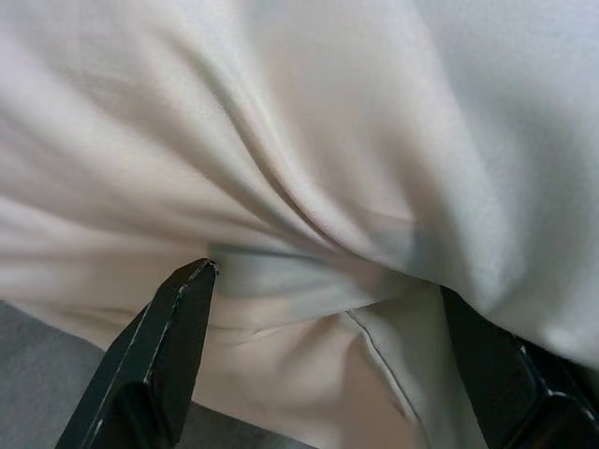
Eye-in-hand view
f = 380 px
Question: Relative to the camera, is pixel <279, 314> farther off than pixel <230, 137>?
Answer: Yes

Question: Tell me which of pixel <434, 372> and pixel <241, 145> is more distant from the lens.
Answer: Pixel <434, 372>

Question: I want to know how far pixel <400, 327> is from the camera.
Answer: Approx. 107 mm

